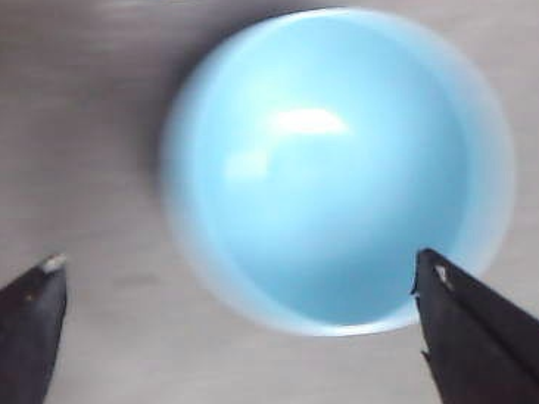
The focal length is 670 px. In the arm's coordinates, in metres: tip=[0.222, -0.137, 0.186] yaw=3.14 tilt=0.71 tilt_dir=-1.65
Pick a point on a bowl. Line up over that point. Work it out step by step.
Bowl: at (337, 145)
Where the gripper would land: (221, 320)
Error right in the picture ≈ 0.053 m
Error up in the picture ≈ 0.076 m
Picture right, in the arm's axes = (cos(yaw), sin(yaw)) = (cos(3.14), sin(3.14)) = (-1.000, 0.002)
Picture up, in the arm's axes = (-sin(yaw), cos(yaw)) = (-0.002, -1.000)
Move = error right × picture right + error up × picture up = 0.053 × (-1.000, 0.002) + 0.076 × (-0.002, -1.000) = (-0.053, -0.076) m
Target = tip + move = (0.222, -0.137) + (-0.053, -0.076) = (0.169, -0.213) m
Distance to move = √((-0.053)² + (-0.076)²) = 0.093 m
Lined up before the move (within 0.02 m)? 0.093 ≥ 0.02, so no
